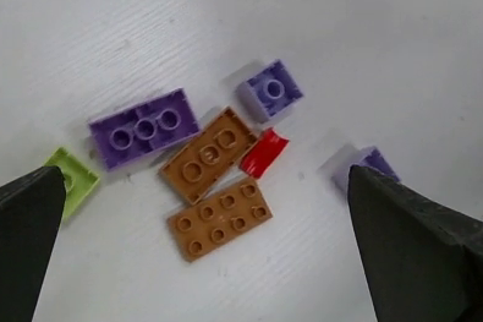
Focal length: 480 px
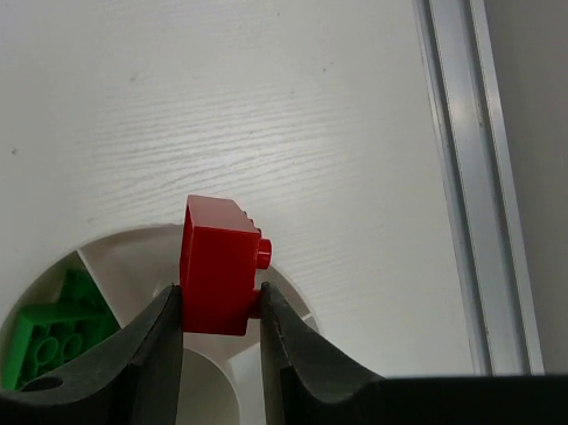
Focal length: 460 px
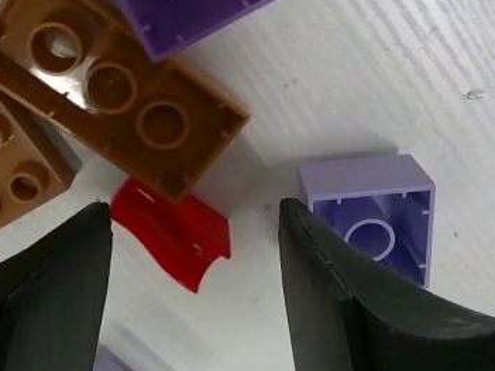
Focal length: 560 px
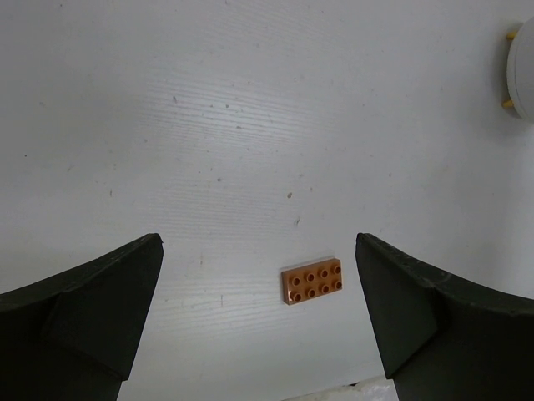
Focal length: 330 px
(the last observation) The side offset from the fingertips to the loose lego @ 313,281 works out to 5 centimeters right.
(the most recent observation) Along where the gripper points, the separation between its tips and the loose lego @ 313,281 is 6 centimeters.
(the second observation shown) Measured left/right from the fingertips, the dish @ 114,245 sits 5 centimeters left.
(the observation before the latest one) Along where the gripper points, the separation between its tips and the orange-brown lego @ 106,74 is 2 centimeters.
